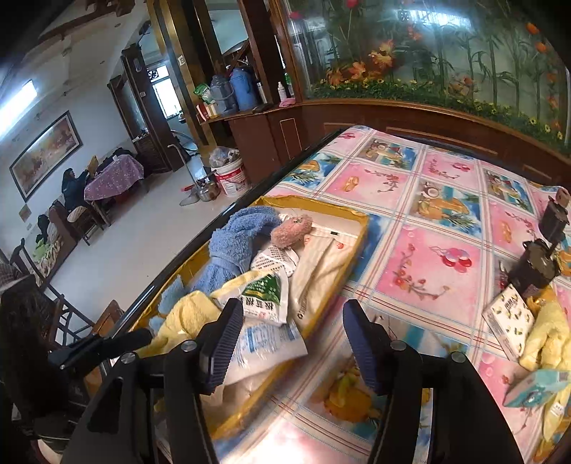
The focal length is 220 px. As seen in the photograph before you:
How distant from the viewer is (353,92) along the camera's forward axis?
3.352 ft

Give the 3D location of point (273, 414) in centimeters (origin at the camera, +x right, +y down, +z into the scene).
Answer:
(-1.6, 15.8, 16.1)

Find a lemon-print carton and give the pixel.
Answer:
(510,317)

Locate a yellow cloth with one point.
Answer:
(549, 335)

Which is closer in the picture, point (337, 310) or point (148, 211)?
point (337, 310)

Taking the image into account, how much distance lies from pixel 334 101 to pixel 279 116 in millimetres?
386

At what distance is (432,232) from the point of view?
0.867 feet

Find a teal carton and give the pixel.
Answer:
(535, 389)

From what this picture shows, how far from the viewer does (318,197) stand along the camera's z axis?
0.372 m

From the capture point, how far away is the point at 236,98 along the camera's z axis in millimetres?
1361

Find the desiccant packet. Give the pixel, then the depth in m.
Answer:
[268,339], 0.167 m

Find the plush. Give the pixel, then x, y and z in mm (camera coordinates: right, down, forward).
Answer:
[291,230], at (0, -19, 264)

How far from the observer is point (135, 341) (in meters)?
0.153

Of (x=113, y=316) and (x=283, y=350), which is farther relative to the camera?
(x=113, y=316)

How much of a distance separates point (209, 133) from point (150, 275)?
1.385 m

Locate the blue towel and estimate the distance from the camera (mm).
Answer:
(235, 242), 262 mm

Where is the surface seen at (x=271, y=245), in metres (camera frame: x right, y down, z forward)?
(-0.025, -0.001, 0.284)

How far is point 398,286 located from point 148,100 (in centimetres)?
381.9

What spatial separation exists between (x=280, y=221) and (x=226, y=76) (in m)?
1.712

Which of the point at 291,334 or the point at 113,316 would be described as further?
the point at 113,316

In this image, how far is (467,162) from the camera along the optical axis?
0.369m

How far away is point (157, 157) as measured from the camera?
10.009 feet

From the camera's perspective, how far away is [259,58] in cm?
107.2
